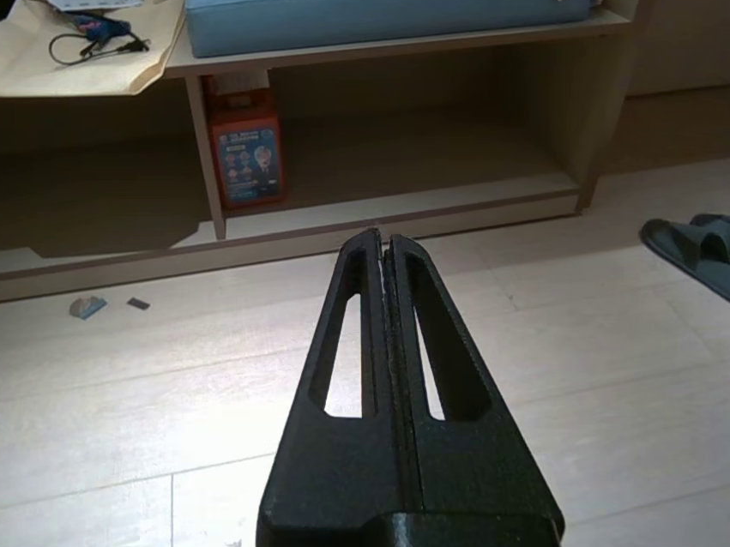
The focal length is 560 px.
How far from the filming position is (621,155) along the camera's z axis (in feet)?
4.904

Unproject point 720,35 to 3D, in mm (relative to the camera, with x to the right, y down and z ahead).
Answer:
(1059, -710, 1710)

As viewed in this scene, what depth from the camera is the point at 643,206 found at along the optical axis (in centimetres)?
133.1

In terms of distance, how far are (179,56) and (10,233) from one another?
1.774ft

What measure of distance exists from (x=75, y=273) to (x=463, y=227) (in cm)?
80.0

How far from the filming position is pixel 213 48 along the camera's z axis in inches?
34.71

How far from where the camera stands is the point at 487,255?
1.184m

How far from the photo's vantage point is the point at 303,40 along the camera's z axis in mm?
915

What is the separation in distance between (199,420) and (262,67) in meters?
0.581

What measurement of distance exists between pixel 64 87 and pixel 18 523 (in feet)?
2.043

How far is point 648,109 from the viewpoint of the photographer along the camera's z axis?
170.1 centimetres

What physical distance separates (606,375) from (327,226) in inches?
22.79

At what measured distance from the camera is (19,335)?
984mm

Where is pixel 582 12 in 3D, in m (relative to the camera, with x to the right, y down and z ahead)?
(0.390, -0.470, 1.020)

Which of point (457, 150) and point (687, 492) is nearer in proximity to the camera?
point (687, 492)

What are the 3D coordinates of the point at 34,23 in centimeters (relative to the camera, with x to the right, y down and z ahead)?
(-57.7, -43.8, 93.5)

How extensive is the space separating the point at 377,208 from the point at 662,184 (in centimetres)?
73.7

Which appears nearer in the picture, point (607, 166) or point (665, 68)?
point (607, 166)

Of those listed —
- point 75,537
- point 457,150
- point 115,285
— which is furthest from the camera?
point 457,150

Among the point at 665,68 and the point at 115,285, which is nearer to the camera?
the point at 115,285

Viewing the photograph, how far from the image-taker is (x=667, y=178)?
55.68 inches

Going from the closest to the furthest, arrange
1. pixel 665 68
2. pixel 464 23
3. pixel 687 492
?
pixel 687 492
pixel 464 23
pixel 665 68

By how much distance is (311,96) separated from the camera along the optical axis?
4.747 ft
